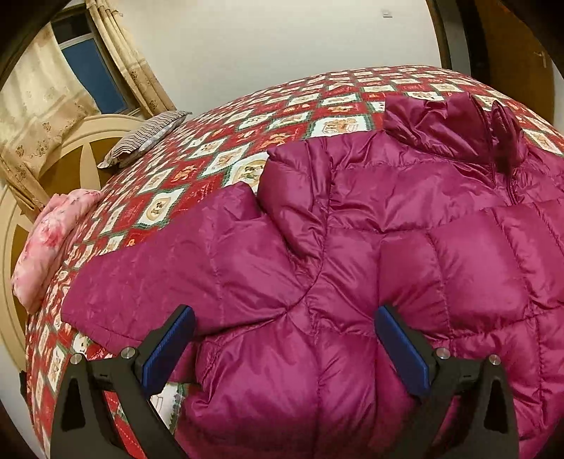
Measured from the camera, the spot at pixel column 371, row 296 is 10 centimetres away.
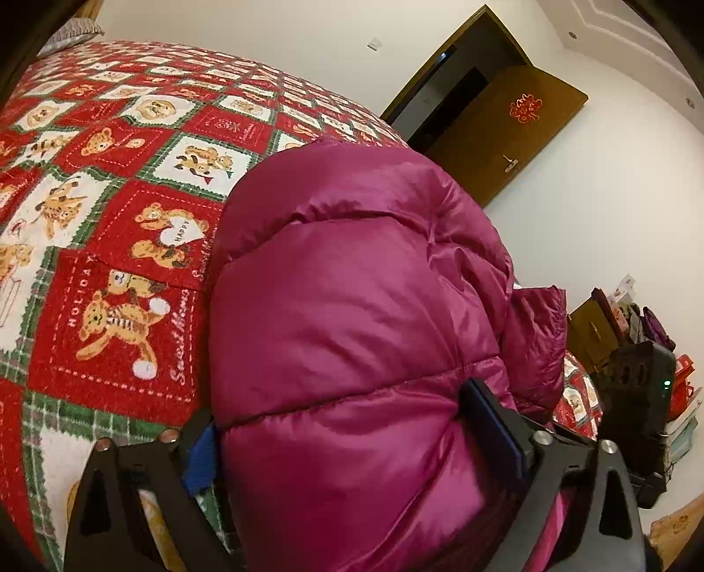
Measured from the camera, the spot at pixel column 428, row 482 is 7 centimetres away.
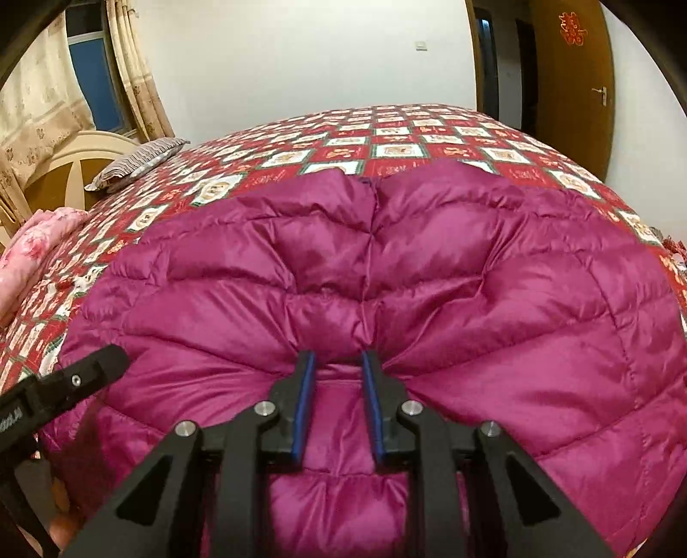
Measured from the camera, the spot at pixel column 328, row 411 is 11 centimetres away.
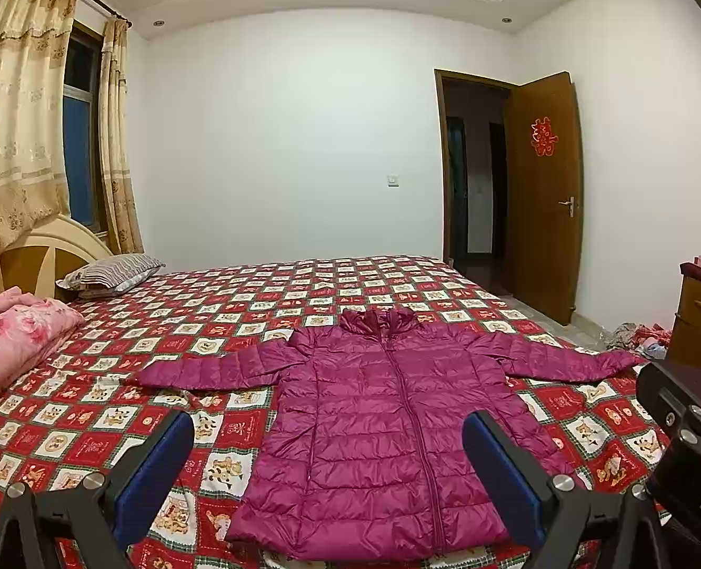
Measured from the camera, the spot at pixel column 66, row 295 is 123 centimetres away.
